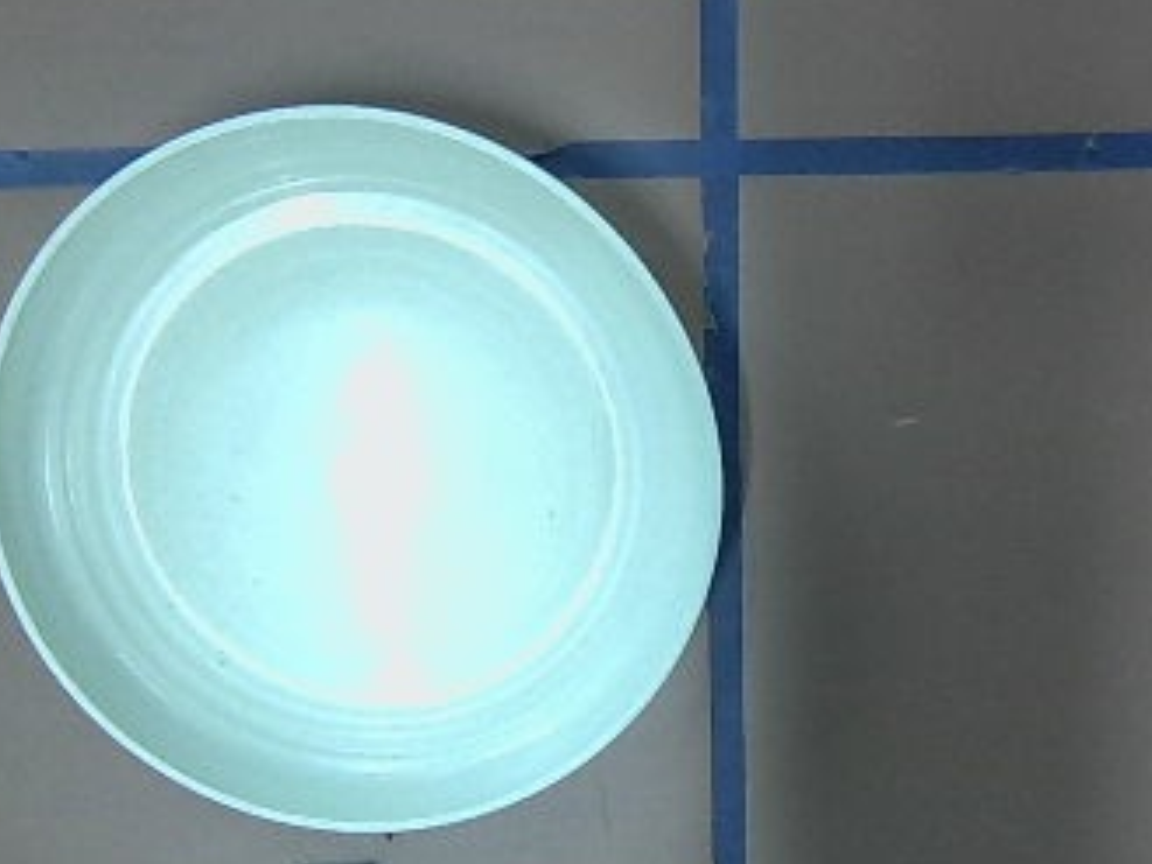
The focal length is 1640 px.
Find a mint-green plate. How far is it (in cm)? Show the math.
Pixel: (351, 466)
Edges: (81, 202), (616, 736)
Size in the image = sqrt((616 - 81)**2 + (736 - 202)**2) = 756 px
Real size ~ 20.0 cm
Depth = focal length * real size / size in the image = 1640 * 20.0 / 756 = 43.4 cm
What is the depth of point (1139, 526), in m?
0.467
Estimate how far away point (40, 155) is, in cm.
43.8
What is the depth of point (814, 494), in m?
0.463
